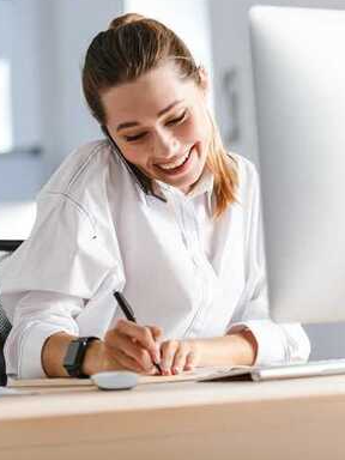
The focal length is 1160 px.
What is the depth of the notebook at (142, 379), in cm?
158.3
